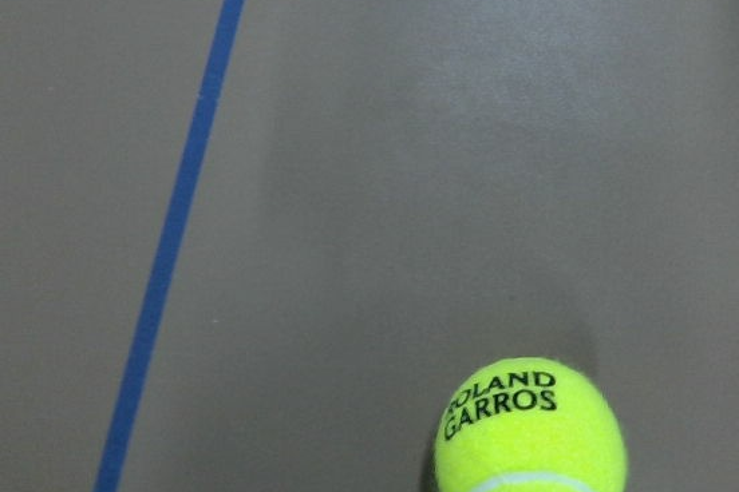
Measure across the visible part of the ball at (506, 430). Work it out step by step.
True span ≈ 6.5 cm
Edges: (438, 430), (619, 430)
Span in pixels = 619 - 438 = 181 px
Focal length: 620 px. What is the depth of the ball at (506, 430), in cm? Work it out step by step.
Distance = focal length × true span / span in pixels = 620 × 6.5 / 181 = 22.3 cm
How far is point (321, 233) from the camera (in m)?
0.28
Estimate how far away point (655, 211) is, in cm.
27.6
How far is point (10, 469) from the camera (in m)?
0.26
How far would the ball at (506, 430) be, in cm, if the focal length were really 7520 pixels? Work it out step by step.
Distance = focal length × true span / span in pixels = 7520 × 6.5 / 181 = 270.1 cm
